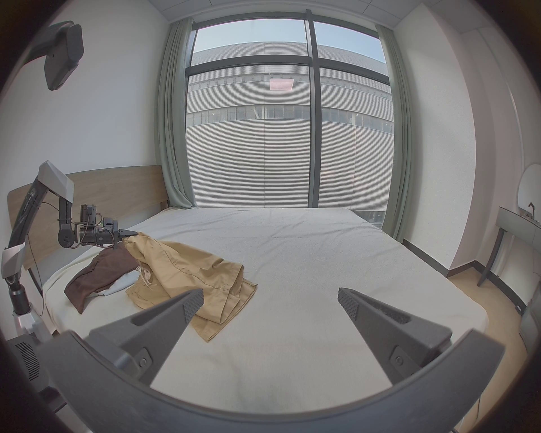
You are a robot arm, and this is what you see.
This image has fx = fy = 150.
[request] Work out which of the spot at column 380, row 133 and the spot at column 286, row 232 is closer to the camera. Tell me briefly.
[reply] Looks like the spot at column 286, row 232.
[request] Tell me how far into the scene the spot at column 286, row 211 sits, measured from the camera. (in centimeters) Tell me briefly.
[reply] Looks like 133.3cm.
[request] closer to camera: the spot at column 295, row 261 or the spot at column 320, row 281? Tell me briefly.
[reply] Pretty sure it's the spot at column 320, row 281.
